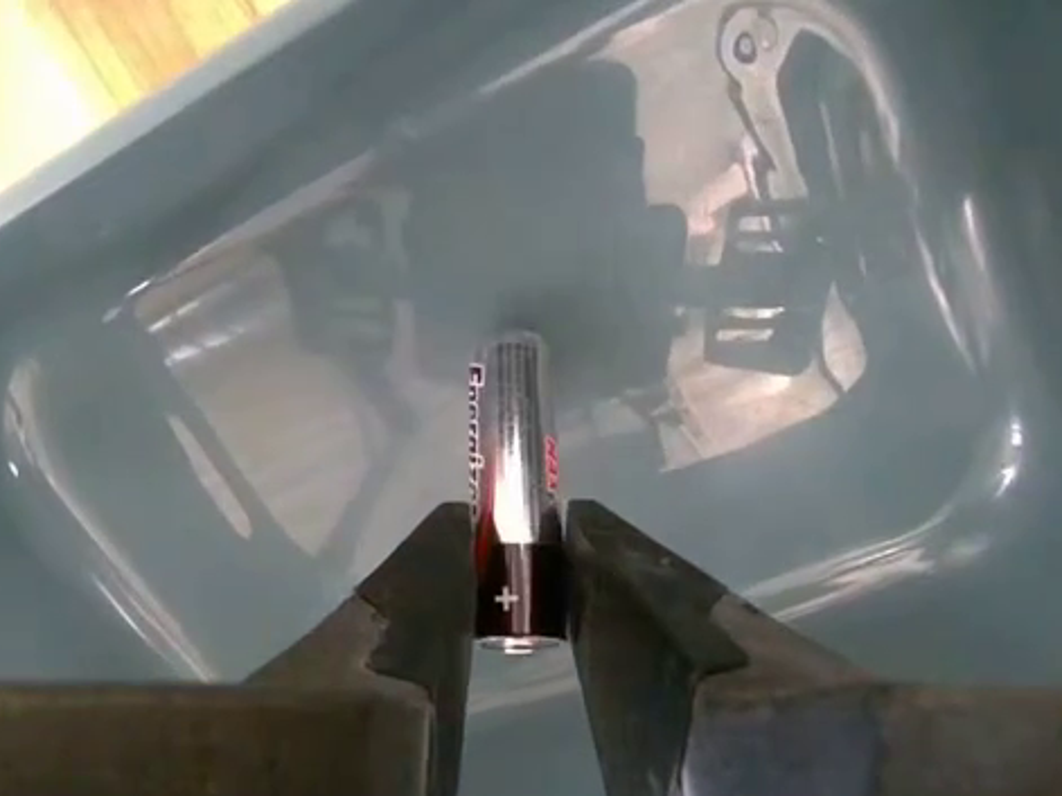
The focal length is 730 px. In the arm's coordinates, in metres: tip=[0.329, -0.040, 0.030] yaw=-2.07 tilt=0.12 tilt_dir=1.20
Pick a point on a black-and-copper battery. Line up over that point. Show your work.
Black-and-copper battery: pixel (519, 560)
Going straight down, the gripper lands at: (511, 536)
Error right in the image ≈ 0.001 m
Error up in the image ≈ 0.005 m, after correcting for the viewing angle (in raw pixels, the point is below the landing spot)
Image right, in the arm's axes = (cos(yaw), sin(yaw)) = (cos(-2.07), sin(-2.07)) = (-0.479, -0.878)
Image up, in the arm's axes = (-sin(yaw), cos(yaw)) = (0.878, -0.479)
Move = error right × image right + error up × image up = 0.001 × (-0.479, -0.878) + 0.005 × (0.878, -0.479) = (0.004, -0.003) m
Target = tip + move = (0.329, -0.040) + (0.004, -0.003) = (0.333, -0.043) m
Distance to move = √(0.004² + (-0.003)²) = 0.005 m
Lined up already (within 0.02 m)? 0.005 < 0.02, so yes
